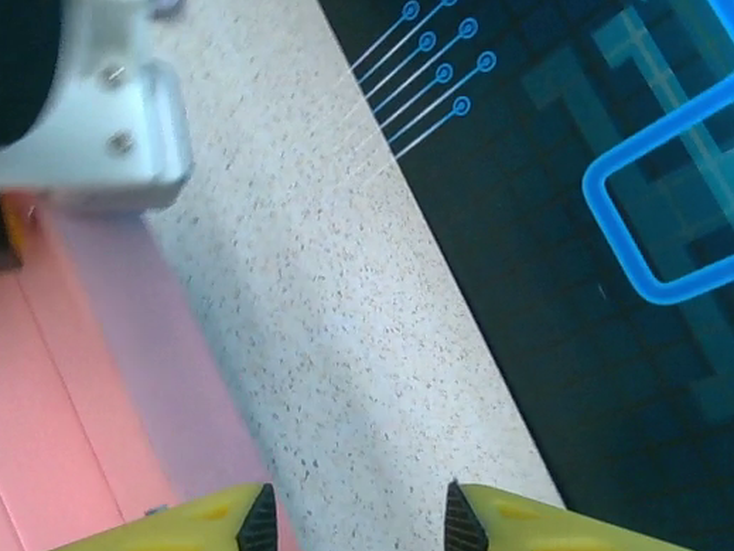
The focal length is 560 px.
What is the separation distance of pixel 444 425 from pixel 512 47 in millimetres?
329

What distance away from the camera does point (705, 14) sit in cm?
41.1

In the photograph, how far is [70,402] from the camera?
0.248 meters

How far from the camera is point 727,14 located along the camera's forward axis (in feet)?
1.324

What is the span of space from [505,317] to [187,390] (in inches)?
15.59

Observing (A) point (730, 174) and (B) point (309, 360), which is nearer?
(B) point (309, 360)

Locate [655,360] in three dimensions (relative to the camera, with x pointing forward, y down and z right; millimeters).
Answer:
(453, 70, 236)

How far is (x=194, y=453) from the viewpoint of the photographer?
0.169 meters

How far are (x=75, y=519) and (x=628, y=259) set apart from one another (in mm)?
426

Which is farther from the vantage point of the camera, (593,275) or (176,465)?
(593,275)

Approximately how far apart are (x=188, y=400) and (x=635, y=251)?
0.396 meters

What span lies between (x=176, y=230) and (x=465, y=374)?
27.7 centimetres

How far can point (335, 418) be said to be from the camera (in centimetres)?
35.8

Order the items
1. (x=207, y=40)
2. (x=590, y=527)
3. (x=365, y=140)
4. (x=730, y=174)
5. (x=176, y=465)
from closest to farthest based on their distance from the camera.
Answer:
(x=590, y=527) → (x=176, y=465) → (x=730, y=174) → (x=207, y=40) → (x=365, y=140)

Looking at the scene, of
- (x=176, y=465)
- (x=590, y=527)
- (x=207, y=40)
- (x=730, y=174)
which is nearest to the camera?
(x=590, y=527)

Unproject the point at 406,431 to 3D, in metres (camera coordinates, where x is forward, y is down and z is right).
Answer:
(0.399, 0.114, 0.029)

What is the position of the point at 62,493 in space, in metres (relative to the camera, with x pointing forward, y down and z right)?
(0.228, 0.093, -0.130)

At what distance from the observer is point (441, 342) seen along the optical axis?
1.587 feet

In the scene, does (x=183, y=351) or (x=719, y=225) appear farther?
(x=719, y=225)

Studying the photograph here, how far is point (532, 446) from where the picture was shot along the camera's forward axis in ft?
1.663

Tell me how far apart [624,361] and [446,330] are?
0.151 meters

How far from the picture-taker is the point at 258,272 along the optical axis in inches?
14.59

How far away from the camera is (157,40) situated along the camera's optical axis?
40.7 centimetres
